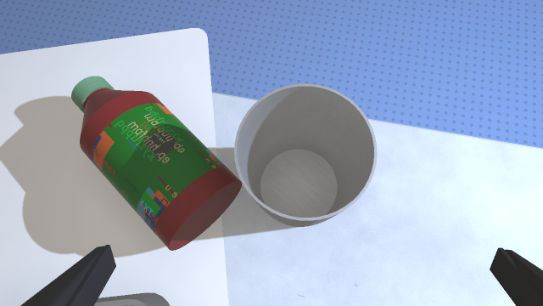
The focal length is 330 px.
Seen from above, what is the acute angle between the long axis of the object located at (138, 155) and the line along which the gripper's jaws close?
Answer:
44 degrees
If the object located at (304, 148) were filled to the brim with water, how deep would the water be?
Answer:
10.9 centimeters
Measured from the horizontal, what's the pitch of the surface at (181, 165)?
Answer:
23 degrees
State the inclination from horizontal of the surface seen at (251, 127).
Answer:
90 degrees
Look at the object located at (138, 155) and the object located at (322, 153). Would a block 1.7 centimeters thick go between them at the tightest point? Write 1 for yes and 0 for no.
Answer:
0
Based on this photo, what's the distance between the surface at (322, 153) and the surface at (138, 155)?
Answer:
13.9 centimeters
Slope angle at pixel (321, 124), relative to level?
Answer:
89 degrees
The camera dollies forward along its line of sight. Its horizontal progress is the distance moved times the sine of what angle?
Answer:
16 degrees
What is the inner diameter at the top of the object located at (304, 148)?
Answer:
6.9 centimeters
